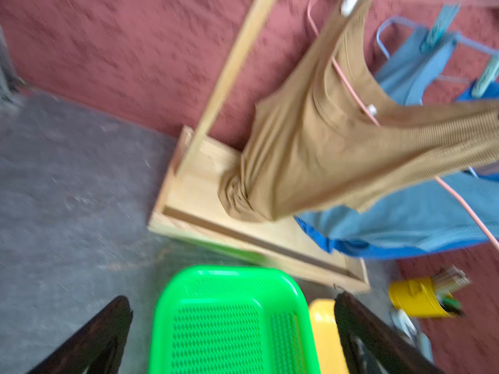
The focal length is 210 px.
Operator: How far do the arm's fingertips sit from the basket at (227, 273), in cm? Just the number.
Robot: 26.2
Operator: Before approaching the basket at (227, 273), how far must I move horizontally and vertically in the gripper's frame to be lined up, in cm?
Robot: 0.8 left, 18.7 down
